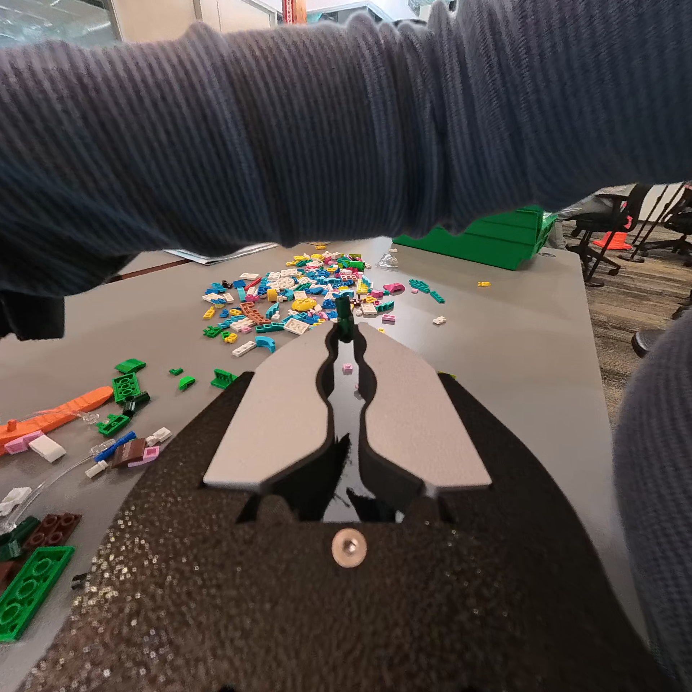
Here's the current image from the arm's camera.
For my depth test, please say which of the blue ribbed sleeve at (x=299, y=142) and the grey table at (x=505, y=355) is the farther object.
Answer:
That's the grey table.
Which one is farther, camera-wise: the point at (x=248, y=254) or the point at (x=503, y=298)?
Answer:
It's the point at (x=248, y=254).
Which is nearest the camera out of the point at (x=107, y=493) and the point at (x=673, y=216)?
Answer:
Pretty sure it's the point at (x=107, y=493).
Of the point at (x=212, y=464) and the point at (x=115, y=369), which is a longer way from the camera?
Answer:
The point at (x=115, y=369) is more distant.
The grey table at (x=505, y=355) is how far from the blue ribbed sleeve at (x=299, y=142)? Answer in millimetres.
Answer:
Approximately 280 mm.
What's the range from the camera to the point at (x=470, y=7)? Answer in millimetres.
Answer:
Maybe 121 mm.
